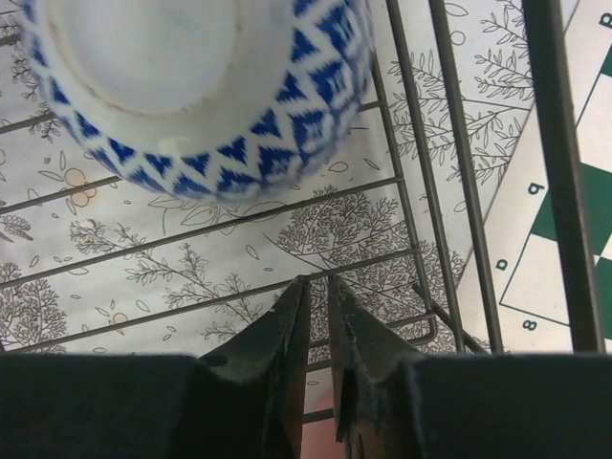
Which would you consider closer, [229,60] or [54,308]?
[229,60]

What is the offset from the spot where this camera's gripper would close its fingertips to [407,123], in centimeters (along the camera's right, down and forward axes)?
(4.1, -6.7, 3.3)

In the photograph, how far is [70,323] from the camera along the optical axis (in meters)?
0.211

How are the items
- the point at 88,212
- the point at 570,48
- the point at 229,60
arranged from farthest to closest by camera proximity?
the point at 88,212 > the point at 570,48 > the point at 229,60

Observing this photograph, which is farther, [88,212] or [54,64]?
[88,212]

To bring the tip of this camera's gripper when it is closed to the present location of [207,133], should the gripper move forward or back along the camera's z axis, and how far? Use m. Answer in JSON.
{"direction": "back", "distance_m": 0.038}

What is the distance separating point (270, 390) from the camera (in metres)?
0.071

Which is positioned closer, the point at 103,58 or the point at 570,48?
the point at 103,58

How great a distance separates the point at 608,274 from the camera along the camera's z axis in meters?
0.191

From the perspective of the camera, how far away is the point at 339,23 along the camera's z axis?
0.113m

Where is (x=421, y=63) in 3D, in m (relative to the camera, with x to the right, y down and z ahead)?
(0.050, -0.072, 0.177)

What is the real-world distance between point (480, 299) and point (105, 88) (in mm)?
177

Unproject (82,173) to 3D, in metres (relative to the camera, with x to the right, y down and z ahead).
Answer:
(-0.103, -0.026, 0.194)

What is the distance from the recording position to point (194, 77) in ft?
0.336

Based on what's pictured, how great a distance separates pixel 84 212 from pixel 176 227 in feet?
0.145

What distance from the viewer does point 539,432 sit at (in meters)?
0.029

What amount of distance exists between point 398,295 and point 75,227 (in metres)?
0.159

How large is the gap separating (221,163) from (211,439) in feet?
0.281

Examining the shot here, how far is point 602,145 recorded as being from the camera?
0.179 meters

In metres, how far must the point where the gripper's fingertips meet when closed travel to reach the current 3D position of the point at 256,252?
0.057

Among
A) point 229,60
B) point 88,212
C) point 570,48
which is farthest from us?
point 88,212

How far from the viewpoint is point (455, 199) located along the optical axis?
0.188m

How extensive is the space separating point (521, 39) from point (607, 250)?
0.105 metres

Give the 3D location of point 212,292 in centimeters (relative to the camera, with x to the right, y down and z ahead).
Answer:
(-4.5, 3.1, 20.4)

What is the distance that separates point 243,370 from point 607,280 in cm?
19.9

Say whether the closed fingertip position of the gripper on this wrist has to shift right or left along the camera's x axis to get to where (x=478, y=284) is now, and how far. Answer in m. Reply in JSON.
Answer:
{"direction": "right", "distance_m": 0.078}

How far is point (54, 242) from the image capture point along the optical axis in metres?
0.202
